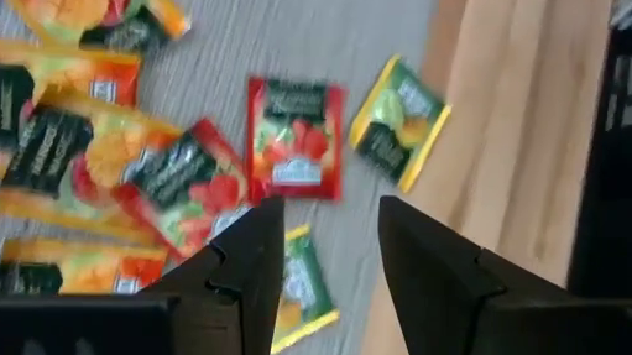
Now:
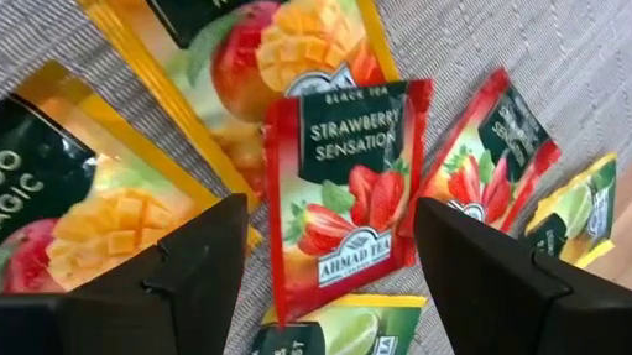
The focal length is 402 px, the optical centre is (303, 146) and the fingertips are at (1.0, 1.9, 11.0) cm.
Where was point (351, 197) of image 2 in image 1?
[199, 203]
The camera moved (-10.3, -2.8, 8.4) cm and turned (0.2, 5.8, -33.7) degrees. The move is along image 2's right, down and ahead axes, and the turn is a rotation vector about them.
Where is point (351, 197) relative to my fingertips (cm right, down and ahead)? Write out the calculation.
Match in image 1: (199, 203)
Lens distortion: small
With the camera's turn undone = (199, 203) rotated by (-0.2, -5.8, 33.7) degrees = (141, 125)
Shift in x = 141 - 351 = -210 px
Pixels from centre = 141 - 303 = -162 px
Depth = (focal length * move right - pixels from centre * move ahead) / shift = (402 * (-10.3) - (-162) * 8.4) / (-210) = (-4140.6 - (-1360.8)) / (-210) = -2779.8 / (-210) = 13.2 cm
Right of the camera = (x - centre x) * depth / focal length = (351 - 303) * 13.2 / 402 = 1.6 cm
Down from the camera = (y - centre y) * depth / focal length = (197 - 146) * 13.2 / 402 = 1.7 cm
Offset = (right, down, depth) - fingertips = (1.6, 1.7, 13.2) - (1.0, 1.9, 11.0) = (0.6, -0.2, 2.2) cm
If I closed now, would that point be between the fingertips? no
